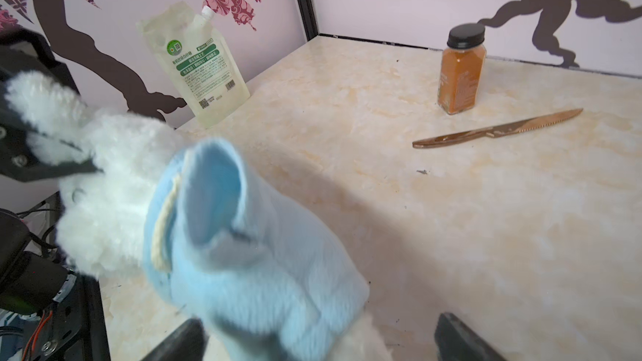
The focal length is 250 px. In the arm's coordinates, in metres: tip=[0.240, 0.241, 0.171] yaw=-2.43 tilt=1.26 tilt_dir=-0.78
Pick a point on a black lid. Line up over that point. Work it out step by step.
Black lid: at (467, 33)
Going straight down, the gripper lands at: (324, 339)
Error right in the image ≈ 0.192 m
Error up in the image ≈ 0.322 m
Image right, in the arm's axes = (cos(yaw), sin(yaw)) = (cos(-2.43), sin(-2.43)) = (-0.757, -0.653)
Image up, in the arm's axes = (-sin(yaw), cos(yaw)) = (0.653, -0.757)
Move = error right × image right + error up × image up = 0.192 × (-0.757, -0.653) + 0.322 × (0.653, -0.757) = (0.065, -0.369) m
Goal = tip + move = (0.240, 0.241) + (0.065, -0.369) = (0.305, -0.128) m
Distance to move = √(0.065² + (-0.369)²) = 0.375 m
Lined up before the move (within 0.02 m)? 0.375 ≥ 0.02, so no
